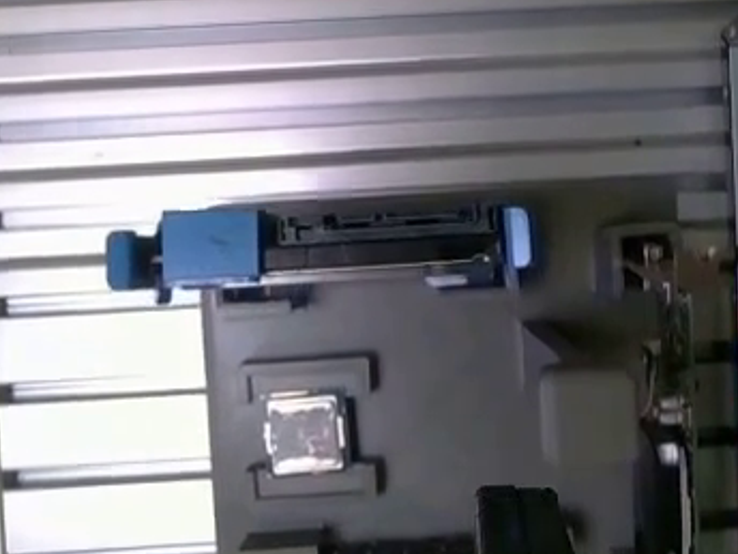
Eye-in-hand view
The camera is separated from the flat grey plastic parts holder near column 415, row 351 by 38.2 cm.
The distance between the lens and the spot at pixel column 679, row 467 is 30.6 cm.
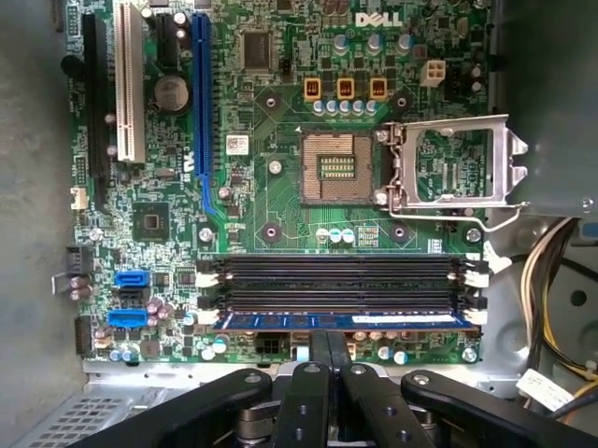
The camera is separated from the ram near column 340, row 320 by 19.6 cm.
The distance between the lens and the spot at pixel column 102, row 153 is 20.9 cm.
